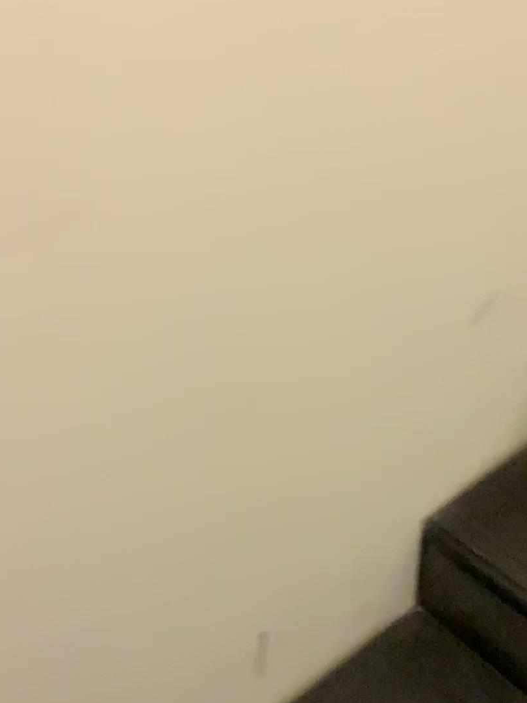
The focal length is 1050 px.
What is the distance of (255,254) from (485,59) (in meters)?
0.29

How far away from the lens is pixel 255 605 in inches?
46.5

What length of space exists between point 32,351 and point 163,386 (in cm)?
15

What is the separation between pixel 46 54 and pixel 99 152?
0.27ft

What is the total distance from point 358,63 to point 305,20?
8 cm

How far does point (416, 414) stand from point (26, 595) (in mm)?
511

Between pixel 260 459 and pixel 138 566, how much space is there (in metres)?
0.16

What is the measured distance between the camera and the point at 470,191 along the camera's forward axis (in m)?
1.07

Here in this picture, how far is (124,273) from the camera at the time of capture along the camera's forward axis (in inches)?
31.7

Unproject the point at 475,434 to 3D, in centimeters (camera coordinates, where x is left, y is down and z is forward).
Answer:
(-28, 11, 135)

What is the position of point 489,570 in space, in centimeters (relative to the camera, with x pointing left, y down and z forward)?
(-29, 28, 131)

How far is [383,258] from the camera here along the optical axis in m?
1.02

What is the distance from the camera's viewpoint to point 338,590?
1.30 m

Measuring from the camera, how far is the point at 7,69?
662 millimetres

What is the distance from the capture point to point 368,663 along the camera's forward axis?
1.39 meters

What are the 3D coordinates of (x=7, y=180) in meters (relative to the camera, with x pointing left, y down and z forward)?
(0.17, -0.11, 0.70)

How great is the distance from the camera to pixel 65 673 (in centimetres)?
100

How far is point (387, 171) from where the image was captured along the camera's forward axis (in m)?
0.96
